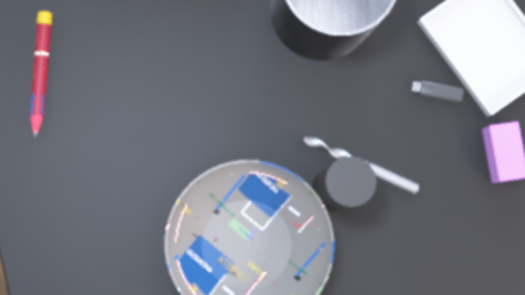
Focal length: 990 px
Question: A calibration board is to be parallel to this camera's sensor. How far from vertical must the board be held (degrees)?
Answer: 81 deg.

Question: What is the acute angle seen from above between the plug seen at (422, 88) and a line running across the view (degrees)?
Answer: 11 deg.

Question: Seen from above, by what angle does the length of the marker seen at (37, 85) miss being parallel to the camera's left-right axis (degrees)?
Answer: 87 deg.

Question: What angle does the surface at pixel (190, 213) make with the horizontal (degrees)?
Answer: 45 deg.

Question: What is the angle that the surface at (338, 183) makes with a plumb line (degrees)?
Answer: 90 deg.

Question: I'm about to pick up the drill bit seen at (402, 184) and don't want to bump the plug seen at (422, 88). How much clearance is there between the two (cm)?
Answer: 7 cm.

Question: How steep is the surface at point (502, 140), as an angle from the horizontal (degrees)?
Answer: 0 deg.

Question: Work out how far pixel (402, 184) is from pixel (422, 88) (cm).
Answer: 9 cm.

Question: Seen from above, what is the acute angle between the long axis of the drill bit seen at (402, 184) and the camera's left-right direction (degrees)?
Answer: 24 deg.

